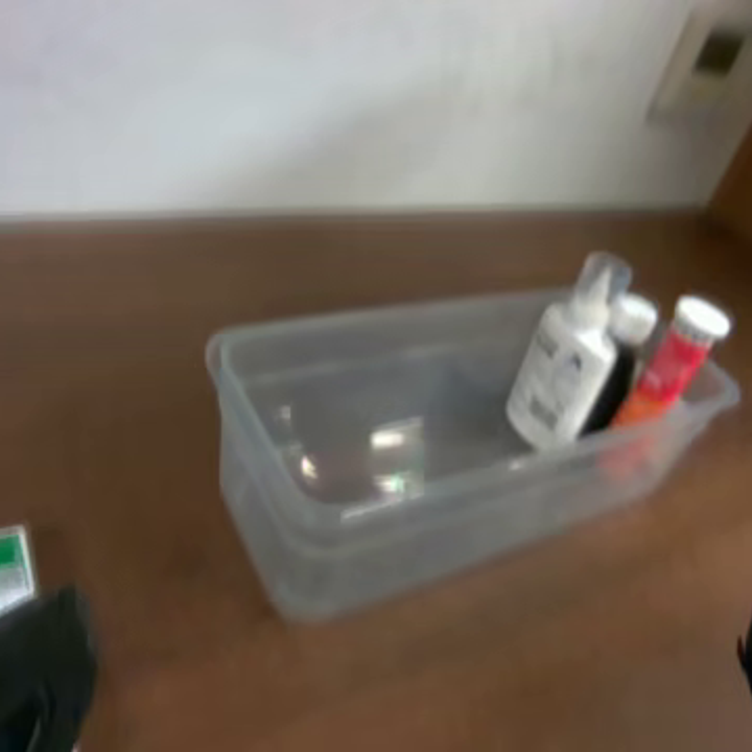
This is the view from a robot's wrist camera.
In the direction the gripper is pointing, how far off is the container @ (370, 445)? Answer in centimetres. 31.8
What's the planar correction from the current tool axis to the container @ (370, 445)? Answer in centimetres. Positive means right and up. [-3.6, -17.0]
